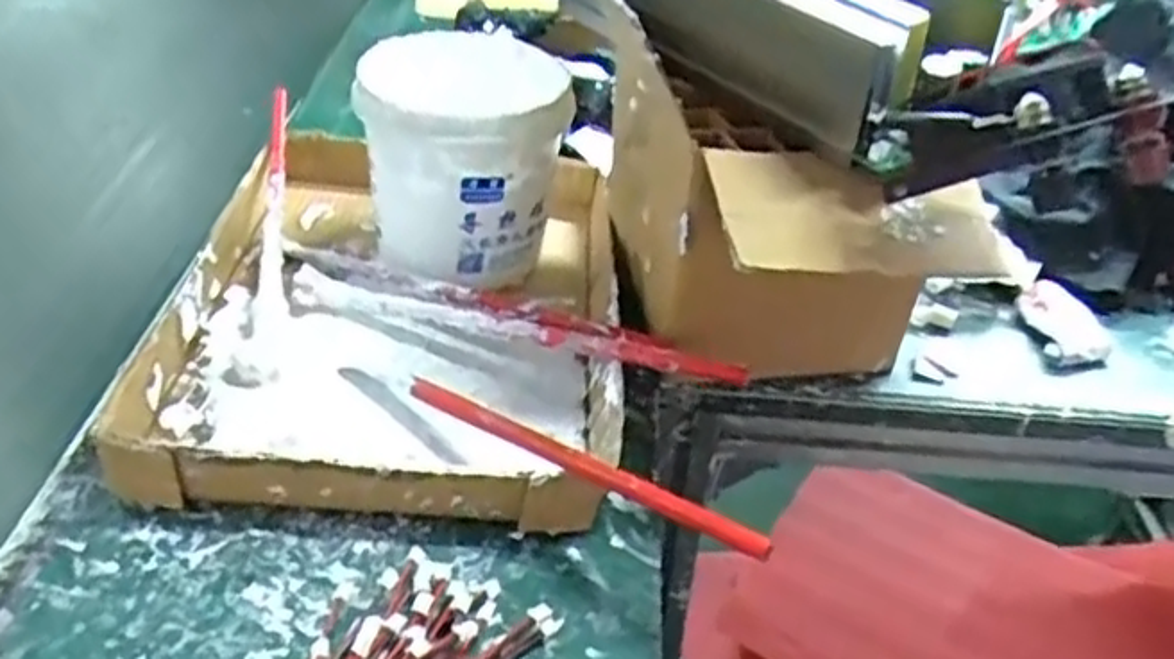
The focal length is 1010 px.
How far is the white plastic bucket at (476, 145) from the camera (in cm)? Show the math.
Endpoints: (467, 31), (467, 286)
Actual span: about 15.5 cm
Apparent span = 286 - 31 = 255 px
Distance from the camera = focal length * actual span / apparent span = 1010 * 15.5 / 255 = 61.4 cm
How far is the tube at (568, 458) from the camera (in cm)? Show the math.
Endpoints: (411, 385), (770, 551)
Actual span: about 17.6 cm
Apparent span = sqrt((770 - 411)^2 + (551 - 385)^2) = 396 px
Distance from the camera = focal length * actual span / apparent span = 1010 * 17.6 / 396 = 44.9 cm
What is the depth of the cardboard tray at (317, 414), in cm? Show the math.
Endpoints: (92, 431), (621, 431)
Actual span: about 30.3 cm
Apparent span = 621 - 92 = 529 px
Distance from the camera = focal length * actual span / apparent span = 1010 * 30.3 / 529 = 57.9 cm
